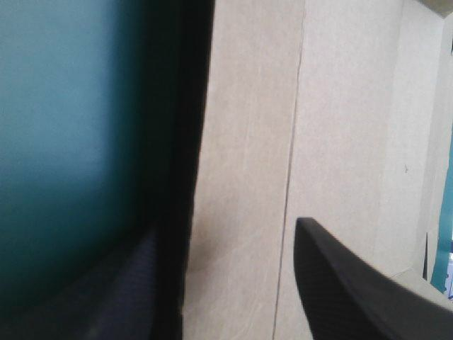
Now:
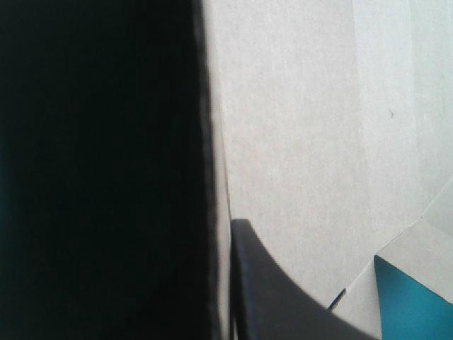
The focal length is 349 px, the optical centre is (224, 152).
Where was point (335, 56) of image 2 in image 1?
[376, 108]
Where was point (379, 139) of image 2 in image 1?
[391, 188]
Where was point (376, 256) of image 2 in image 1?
hidden
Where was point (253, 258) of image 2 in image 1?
on the gripper
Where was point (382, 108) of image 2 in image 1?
[398, 162]
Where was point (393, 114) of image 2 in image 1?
[407, 169]
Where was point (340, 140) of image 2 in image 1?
[366, 178]
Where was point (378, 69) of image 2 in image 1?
[401, 129]
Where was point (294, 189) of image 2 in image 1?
[329, 206]
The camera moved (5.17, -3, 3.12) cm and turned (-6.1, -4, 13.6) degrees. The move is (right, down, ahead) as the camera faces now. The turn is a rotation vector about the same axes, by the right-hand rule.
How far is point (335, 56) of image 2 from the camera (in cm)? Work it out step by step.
Match in image 1: (376, 108)
Lens distortion: small
With the camera's turn undone = (376, 108) rotated by (6.1, 4, -13.6) degrees = (390, 28)
Disparity in x = 390 - 335 = 55 px
Pixels from centre = 390 - 224 = 166 px
Depth = (focal length * move right - pixels from centre * move ahead) / disparity = (349 * 5.17 - 166 * 3.12) / 55 = (1804.33 - 517.92) / 55 = 1286.41 / 55 = 23.4 cm
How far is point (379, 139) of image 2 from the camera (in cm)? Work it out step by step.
Match in image 1: (391, 188)
Lens distortion: small
With the camera's turn undone = (391, 188) rotated by (6.1, 4, -13.6) degrees = (422, 107)
Disparity in x = 422 - 379 = 43 px
Pixels from centre = 422 - 224 = 198 px
Depth = (focal length * move right - pixels from centre * move ahead) / disparity = (349 * 5.17 - 198 * 3.12) / 43 = (1804.33 - 617.76) / 43 = 1186.57 / 43 = 27.6 cm
